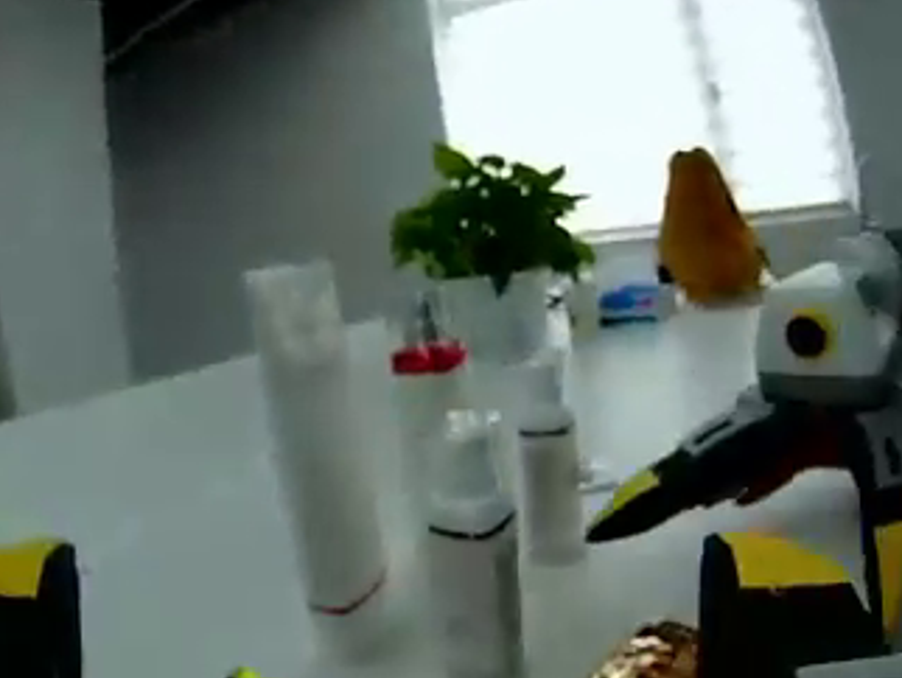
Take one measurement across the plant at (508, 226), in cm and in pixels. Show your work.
Physical span: about 32.9 cm
Edges: (412, 206), (585, 242)
Span in the image = sqrt((585 - 412)^2 + (242 - 206)^2) = 177 px
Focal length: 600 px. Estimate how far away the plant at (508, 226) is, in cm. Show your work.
Depth = focal length * physical span / span in the image = 600 * 32.9 / 177 = 111.5 cm
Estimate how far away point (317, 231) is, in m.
2.880
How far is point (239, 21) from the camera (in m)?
3.035
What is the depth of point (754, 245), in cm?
118.0
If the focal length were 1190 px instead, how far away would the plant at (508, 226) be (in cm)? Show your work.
Depth = focal length * physical span / span in the image = 1190 * 32.9 / 177 = 221.2 cm
